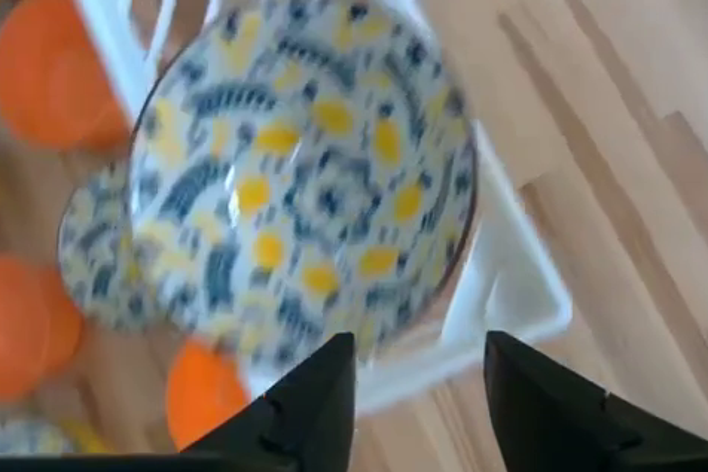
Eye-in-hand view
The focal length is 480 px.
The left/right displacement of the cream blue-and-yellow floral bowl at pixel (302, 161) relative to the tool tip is 4.3 centimeters left.
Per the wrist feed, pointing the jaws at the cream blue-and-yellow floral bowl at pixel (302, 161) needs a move up.
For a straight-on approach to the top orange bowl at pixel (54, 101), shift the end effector 29.3 centimeters left and 4.6 centimeters up.
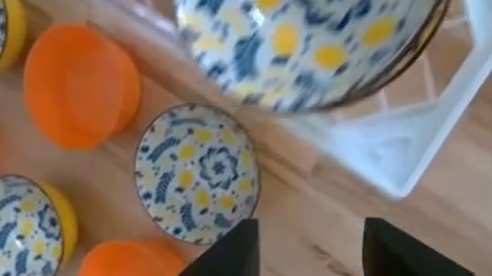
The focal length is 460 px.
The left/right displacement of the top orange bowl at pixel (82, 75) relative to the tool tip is 21.3 centimeters left.
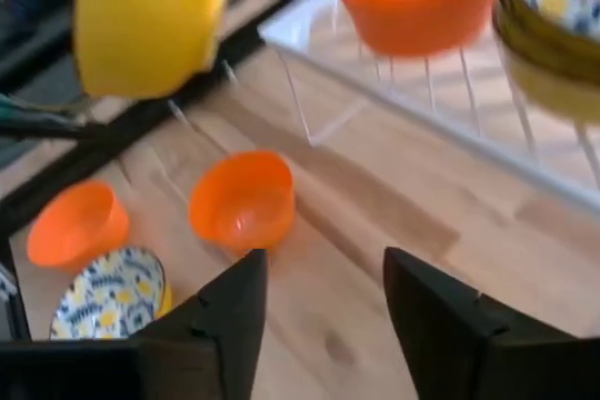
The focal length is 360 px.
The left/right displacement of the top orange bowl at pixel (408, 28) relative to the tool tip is 6.2 centimeters right.
